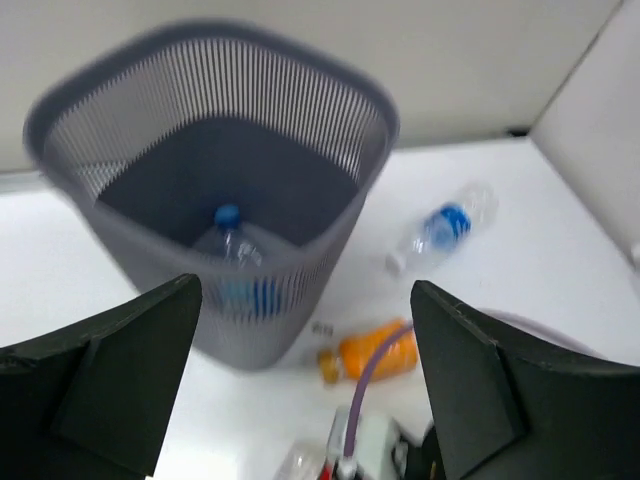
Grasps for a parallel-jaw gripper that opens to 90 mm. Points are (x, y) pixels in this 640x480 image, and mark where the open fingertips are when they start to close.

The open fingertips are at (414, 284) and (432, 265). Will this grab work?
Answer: No

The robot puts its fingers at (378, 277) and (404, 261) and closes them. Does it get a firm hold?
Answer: Yes

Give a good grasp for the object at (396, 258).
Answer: [[378, 260], [405, 277]]

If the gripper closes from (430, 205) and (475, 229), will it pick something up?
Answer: No

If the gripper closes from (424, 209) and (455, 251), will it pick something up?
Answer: Yes

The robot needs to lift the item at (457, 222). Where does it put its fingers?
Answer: [[424, 213], [468, 240]]

